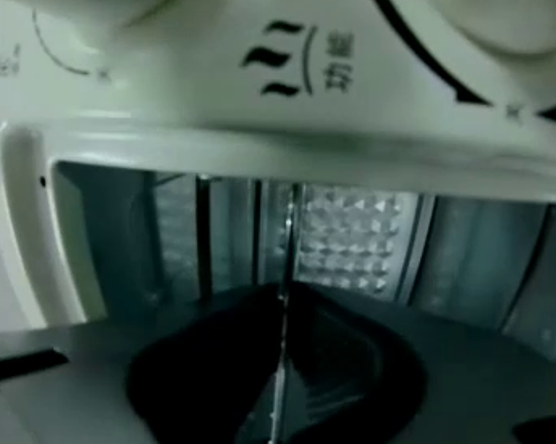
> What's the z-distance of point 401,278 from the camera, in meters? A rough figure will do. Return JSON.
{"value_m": 0.32}
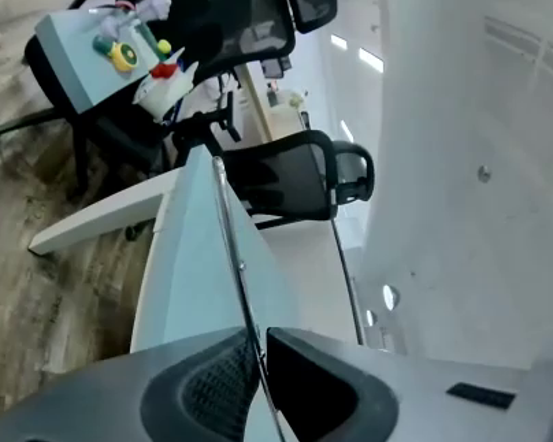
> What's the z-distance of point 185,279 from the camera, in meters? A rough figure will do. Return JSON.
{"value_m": 0.19}
